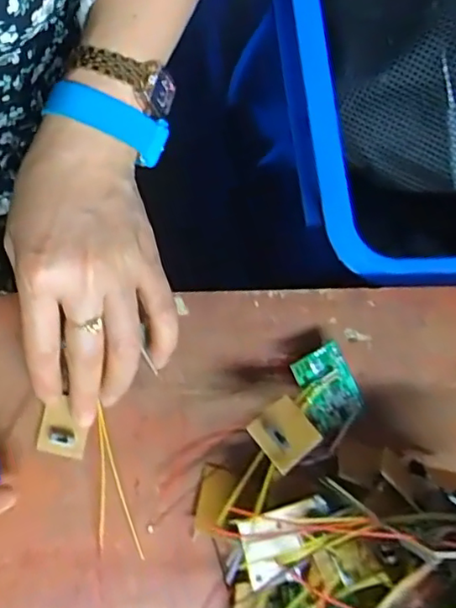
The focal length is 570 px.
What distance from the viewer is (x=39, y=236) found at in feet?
0.864

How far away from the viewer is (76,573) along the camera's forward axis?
0.324 metres

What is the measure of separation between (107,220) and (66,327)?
5.7cm

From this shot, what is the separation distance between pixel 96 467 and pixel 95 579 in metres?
0.051

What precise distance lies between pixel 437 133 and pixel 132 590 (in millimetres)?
366

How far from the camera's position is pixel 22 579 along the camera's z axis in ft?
1.044

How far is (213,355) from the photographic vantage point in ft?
1.140

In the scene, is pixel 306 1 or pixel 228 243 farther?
pixel 228 243

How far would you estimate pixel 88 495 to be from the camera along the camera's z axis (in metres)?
0.327

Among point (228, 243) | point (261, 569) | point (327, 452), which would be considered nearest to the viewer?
point (261, 569)

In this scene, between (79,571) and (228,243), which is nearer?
(79,571)

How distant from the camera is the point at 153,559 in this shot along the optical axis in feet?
1.098

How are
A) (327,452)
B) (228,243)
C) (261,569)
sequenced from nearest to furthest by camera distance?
(261,569) → (327,452) → (228,243)

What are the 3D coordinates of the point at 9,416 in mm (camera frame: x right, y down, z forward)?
(-119, 59, 317)

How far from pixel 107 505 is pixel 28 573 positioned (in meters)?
0.050

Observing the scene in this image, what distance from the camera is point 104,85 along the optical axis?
0.931 ft

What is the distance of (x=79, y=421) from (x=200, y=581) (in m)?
0.101

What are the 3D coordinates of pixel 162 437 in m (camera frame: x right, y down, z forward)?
(-0.039, 0.068, 0.338)

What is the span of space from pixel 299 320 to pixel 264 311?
0.021 m

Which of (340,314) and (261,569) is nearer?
(261,569)

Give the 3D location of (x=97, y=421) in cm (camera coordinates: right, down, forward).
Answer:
(-7.2, 6.0, 32.4)

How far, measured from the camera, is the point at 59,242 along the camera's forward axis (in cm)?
26.2

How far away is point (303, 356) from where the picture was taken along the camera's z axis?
0.351 m
